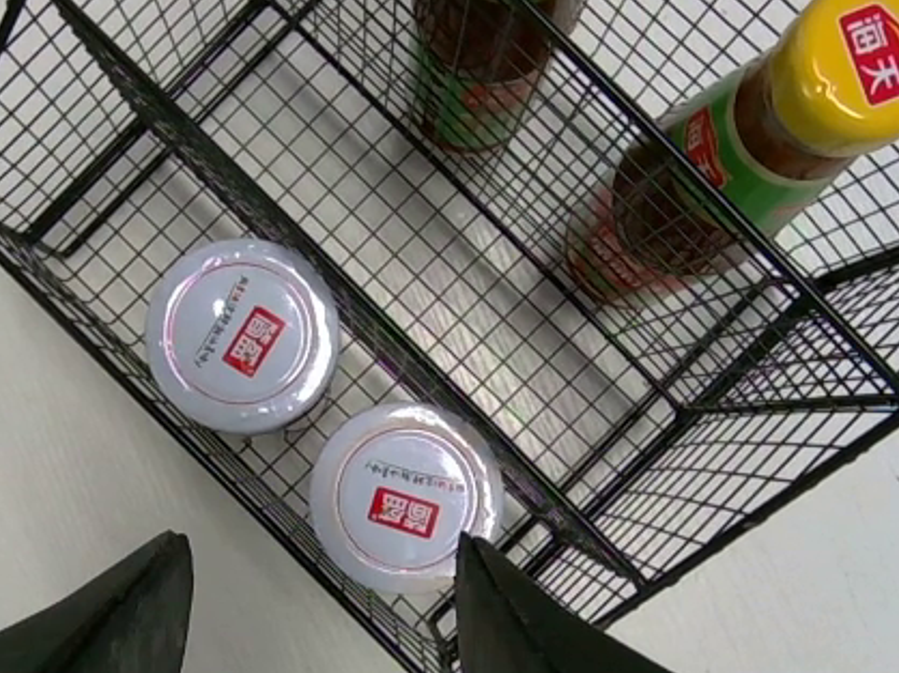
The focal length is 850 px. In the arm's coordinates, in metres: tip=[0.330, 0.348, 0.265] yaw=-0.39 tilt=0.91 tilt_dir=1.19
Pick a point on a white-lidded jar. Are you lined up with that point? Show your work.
White-lidded jar: pixel (407, 480)
Where the gripper would land if lowered vertically: (343, 520)
Error right in the image ≈ 0.020 m
Error up in the image ≈ 0.012 m
Image right, in the arm's axes = (cos(yaw), sin(yaw)) = (cos(-0.39), sin(-0.39)) = (0.925, -0.380)
Image up, in the arm's axes = (-sin(yaw), cos(yaw)) = (0.380, 0.925)
Move = error right × image right + error up × image up = 0.020 × (0.925, -0.380) + 0.012 × (0.380, 0.925) = (0.023, 0.004) m
Goal = tip + move = (0.330, 0.348) + (0.023, 0.004) = (0.353, 0.352) m
Distance to move = √(0.023² + 0.004²) = 0.023 m
Lined up (within 0.02 m)? 0.023 ≥ 0.02, so no
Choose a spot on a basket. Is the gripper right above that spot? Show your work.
Basket: pixel (646, 441)
Where the gripper would land if lowered vertically: (343, 520)
Error right in the image ≈ 0.136 m
Error up in the image ≈ 0.030 m
Image right, in the arm's axes = (cos(yaw), sin(yaw)) = (cos(-0.39), sin(-0.39)) = (0.925, -0.380)
Image up, in the arm's axes = (-sin(yaw), cos(yaw)) = (0.380, 0.925)
Move = error right × image right + error up × image up = 0.136 × (0.925, -0.380) + 0.030 × (0.380, 0.925) = (0.137, -0.024) m
Goal = tip + move = (0.330, 0.348) + (0.137, -0.024) = (0.467, 0.324) m
Distance to move = √(0.137² + (-0.024)²) = 0.139 m
Lined up (within 0.02 m)? 0.139 ≥ 0.02, so no
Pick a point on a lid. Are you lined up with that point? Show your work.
Lid: pixel (239, 317)
Where the gripper would land if lowered vertically: (343, 520)
Error right in the image ≈ -0.032 m
Error up in the image ≈ 0.062 m
Image right, in the arm's axes = (cos(yaw), sin(yaw)) = (cos(-0.39), sin(-0.39)) = (0.925, -0.380)
Image up, in the arm's axes = (-sin(yaw), cos(yaw)) = (0.380, 0.925)
Move = error right × image right + error up × image up = -0.032 × (0.925, -0.380) + 0.062 × (0.380, 0.925) = (-0.006, 0.070) m
Goal = tip + move = (0.330, 0.348) + (-0.006, 0.070) = (0.324, 0.418) m
Distance to move = √((-0.006)² + 0.070²) = 0.070 m
Lined up (within 0.02 m)? 0.070 ≥ 0.02, so no
